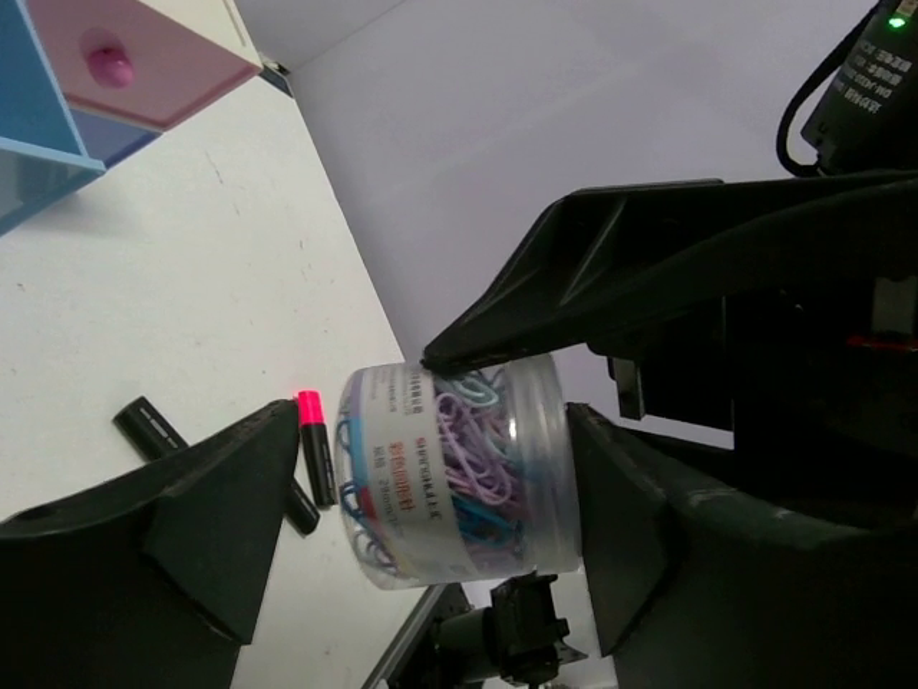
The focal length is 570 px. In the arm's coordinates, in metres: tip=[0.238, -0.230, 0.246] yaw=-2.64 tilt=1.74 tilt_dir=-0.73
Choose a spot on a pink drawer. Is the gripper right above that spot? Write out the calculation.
Pink drawer: pixel (136, 59)
Going straight down, the gripper lands at: (428, 413)
Error right in the image ≈ -0.143 m
Error up in the image ≈ 0.195 m
Image right, in the arm's axes = (cos(yaw), sin(yaw)) = (cos(-2.64), sin(-2.64)) = (-0.877, -0.481)
Image up, in the arm's axes = (-sin(yaw), cos(yaw)) = (0.481, -0.877)
Move = error right · image right + error up · image up = -0.143 · (-0.877, -0.481) + 0.195 · (0.481, -0.877) = (0.219, -0.102) m
Goal = tip + move = (0.238, -0.230) + (0.219, -0.102) = (0.457, -0.332) m
Length of the move = √(0.219² + (-0.102)²) = 0.242 m
Lined up (within 0.02 m)? 0.242 ≥ 0.02, so no
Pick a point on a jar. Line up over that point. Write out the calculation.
Jar: pixel (459, 475)
Going straight down, the gripper lands at: (428, 413)
Error right in the image ≈ 0.003 m
Error up in the image ≈ -0.026 m
Image right, in the arm's axes = (cos(yaw), sin(yaw)) = (cos(-2.64), sin(-2.64)) = (-0.877, -0.481)
Image up, in the arm's axes = (-sin(yaw), cos(yaw)) = (0.481, -0.877)
Move = error right · image right + error up · image up = 0.003 · (-0.877, -0.481) + (-0.026) · (0.481, -0.877) = (-0.015, 0.021) m
Goal = tip + move = (0.238, -0.230) + (-0.015, 0.021) = (0.223, -0.209) m
Length of the move = √((-0.015)² + 0.021²) = 0.026 m
Lined up before moving (within 0.02 m)? 0.026 ≥ 0.02, so no
